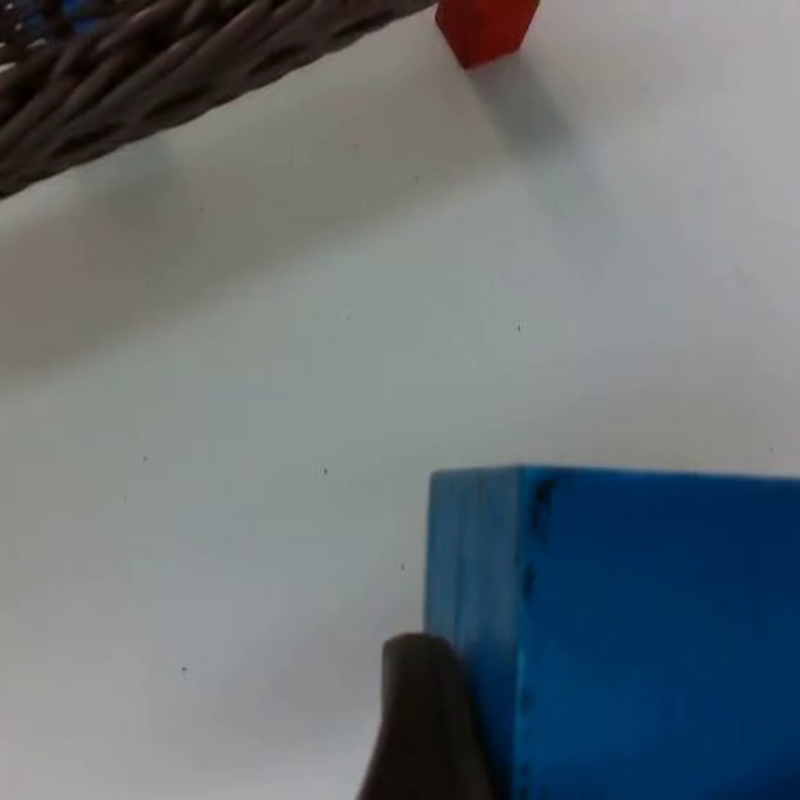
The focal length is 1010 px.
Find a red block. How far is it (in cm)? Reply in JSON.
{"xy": [482, 27], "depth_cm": 40.3}
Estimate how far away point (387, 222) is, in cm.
39.5
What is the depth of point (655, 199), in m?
0.411
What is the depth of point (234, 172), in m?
0.395
